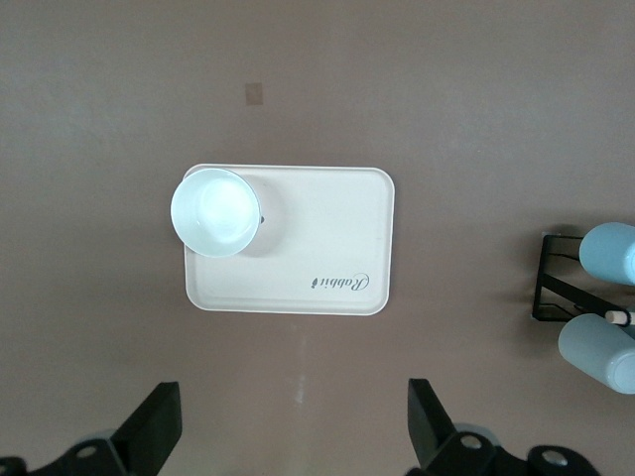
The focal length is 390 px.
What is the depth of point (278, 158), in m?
0.554
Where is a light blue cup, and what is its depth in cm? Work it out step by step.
Pixel: (607, 248)
Endpoints: (607, 223), (607, 281)
Apparent size = 281 - 223 = 58 px
Actual size ≈ 7.0 cm
Distance = focal length × actual size / apparent size = 390 × 7.0 / 58 = 47.1 cm
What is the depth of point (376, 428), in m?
0.628
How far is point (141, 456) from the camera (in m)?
0.118
